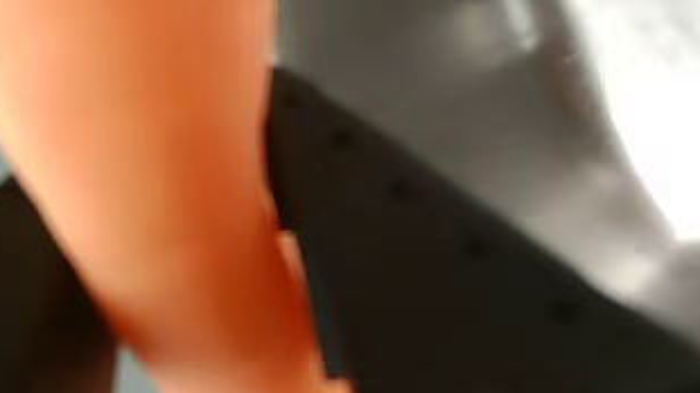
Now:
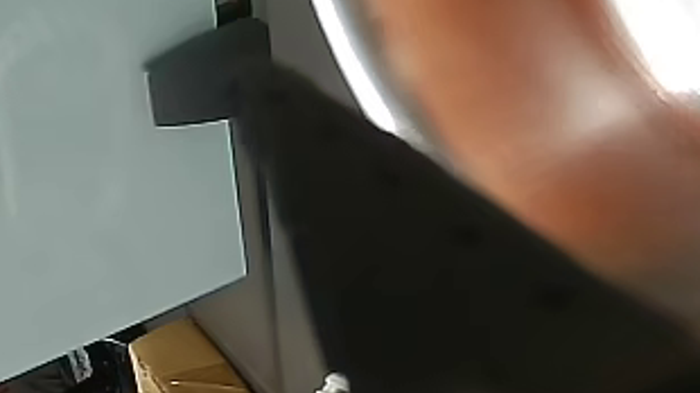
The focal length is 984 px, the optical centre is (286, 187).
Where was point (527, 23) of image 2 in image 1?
[505, 164]
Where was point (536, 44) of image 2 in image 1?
[516, 184]
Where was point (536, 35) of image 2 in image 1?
[515, 174]
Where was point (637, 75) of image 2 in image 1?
[622, 199]
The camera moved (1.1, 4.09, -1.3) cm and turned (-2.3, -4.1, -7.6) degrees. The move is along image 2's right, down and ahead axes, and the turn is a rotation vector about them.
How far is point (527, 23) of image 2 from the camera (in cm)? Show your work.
Match in image 1: (505, 164)
Lens distortion: too large to triangulate
Depth by eye ≈ 28.3 cm
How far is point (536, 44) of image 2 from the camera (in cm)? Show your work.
Match in image 1: (516, 184)
Lens distortion: too large to triangulate
Depth by eye ≈ 28.3 cm
